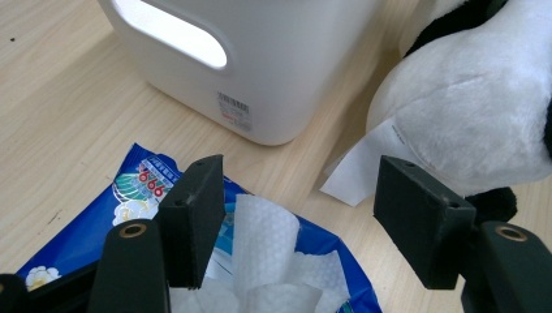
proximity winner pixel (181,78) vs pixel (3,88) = Pixel (181,78)
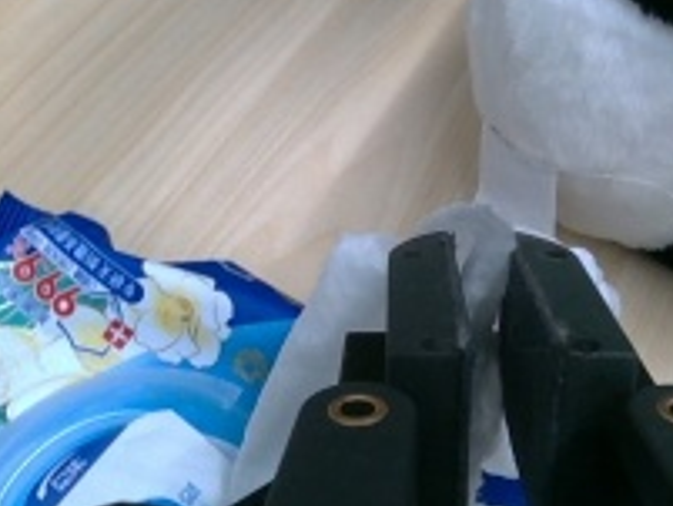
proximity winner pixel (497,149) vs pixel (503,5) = Pixel (503,5)
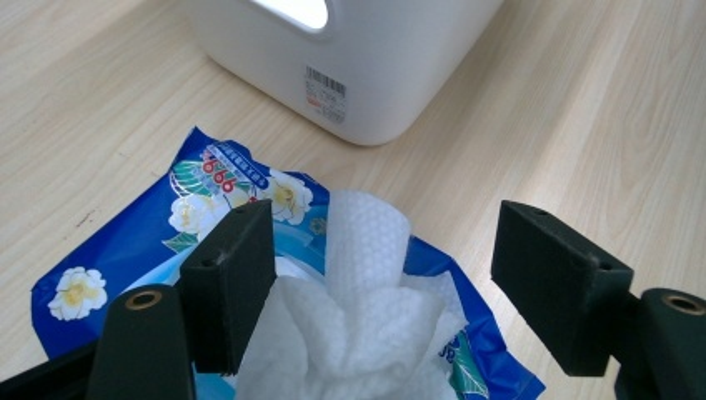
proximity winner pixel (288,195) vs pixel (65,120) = Pixel (288,195)
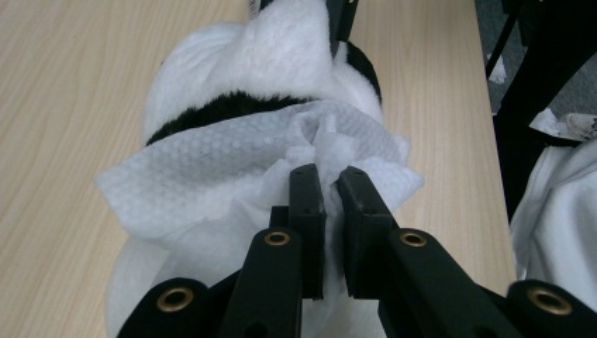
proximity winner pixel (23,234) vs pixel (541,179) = Pixel (23,234)
